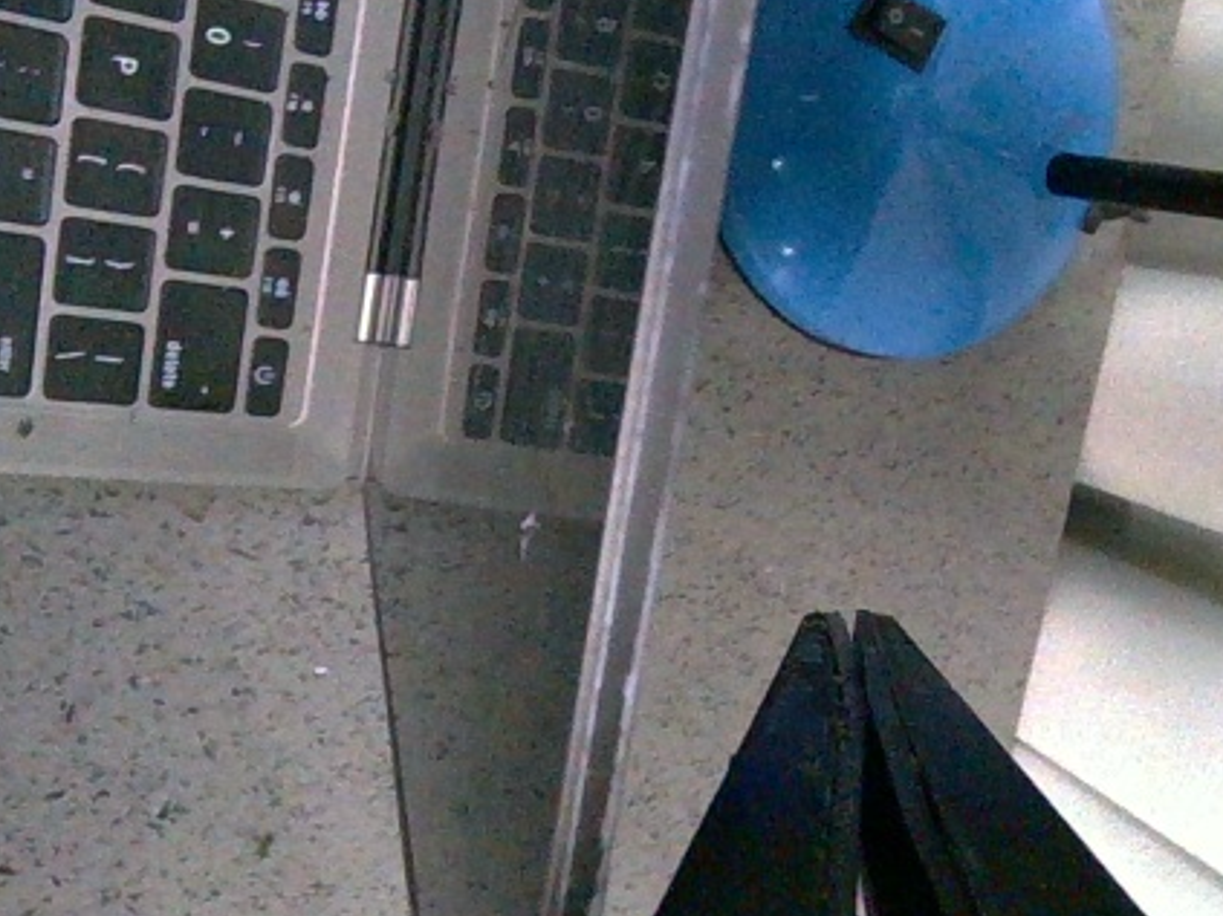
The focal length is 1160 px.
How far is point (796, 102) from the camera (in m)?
0.283
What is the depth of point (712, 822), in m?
0.072
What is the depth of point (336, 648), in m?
0.269
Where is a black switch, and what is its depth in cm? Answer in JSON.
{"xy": [897, 27], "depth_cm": 27.5}
